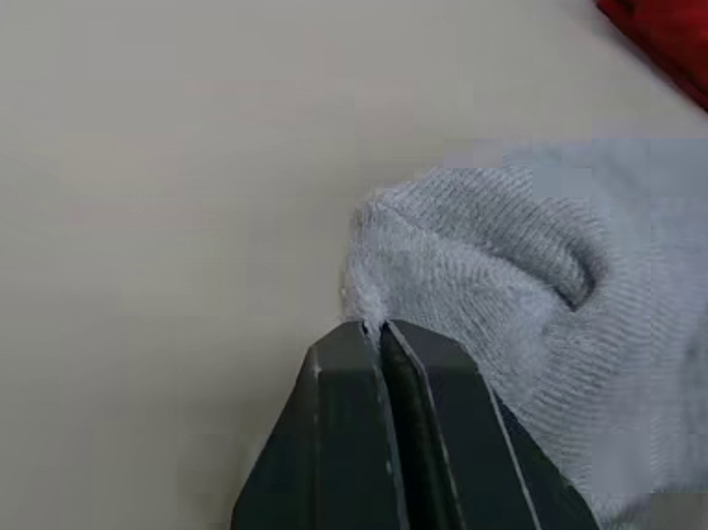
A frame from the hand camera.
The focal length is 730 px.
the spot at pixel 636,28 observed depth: 336 mm
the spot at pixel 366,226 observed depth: 114 mm
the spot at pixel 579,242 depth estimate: 117 mm
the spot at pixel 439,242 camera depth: 114 mm
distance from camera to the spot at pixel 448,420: 69 mm
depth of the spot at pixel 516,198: 118 mm
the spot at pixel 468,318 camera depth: 109 mm
